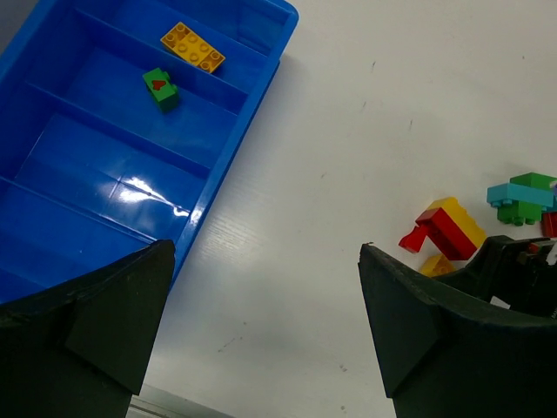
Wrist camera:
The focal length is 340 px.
Q: Say which is more distant from the camera: point 151,284 or point 41,200. Reply in plain English.
A: It's point 41,200.
Q: In this image, which is closer: point 165,143 or point 417,299? Reply in plain English.
A: Point 417,299, by the look of it.
Q: Out of point 191,406 and point 511,37, which is closer in? Reply in plain English.
A: Point 191,406 is the nearer one.
Q: What distance is point 320,279 from the camera at? Reply in plain English.
A: Looks like 14.8 inches.
Q: So how far is point 417,299 from point 165,143? Reply in plain English.
A: 13.0 inches or so.
Q: Not the pixel distance, the real one: how far is point 191,406 from point 41,200? Reply in plain English.
A: Around 9.9 inches.
